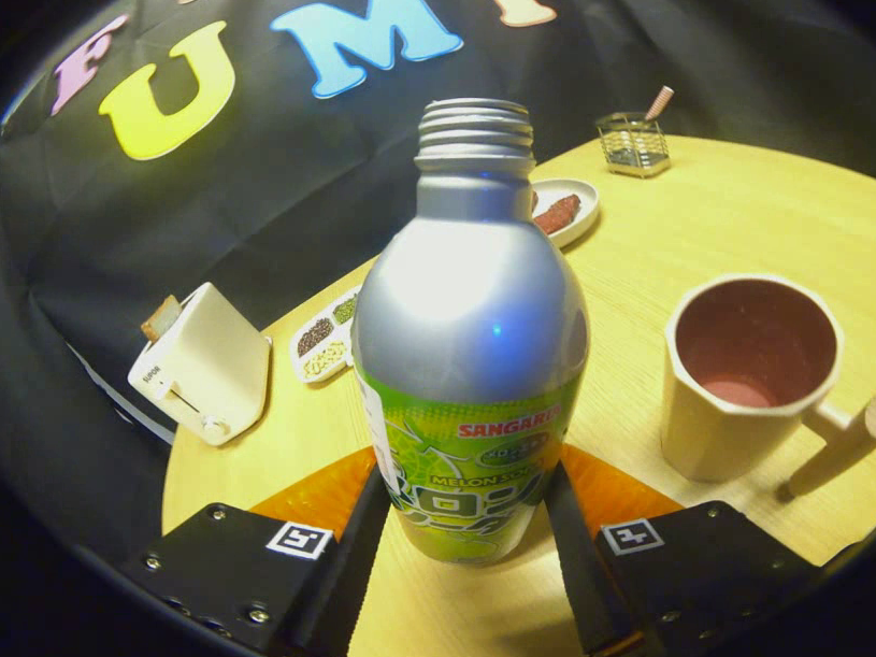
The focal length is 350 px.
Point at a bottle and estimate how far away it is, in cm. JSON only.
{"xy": [470, 319], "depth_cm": 7.1}
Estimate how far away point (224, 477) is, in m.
0.274
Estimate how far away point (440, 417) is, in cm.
7.6
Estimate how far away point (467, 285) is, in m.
0.073
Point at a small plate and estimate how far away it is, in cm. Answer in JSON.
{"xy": [556, 188], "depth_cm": 48.9}
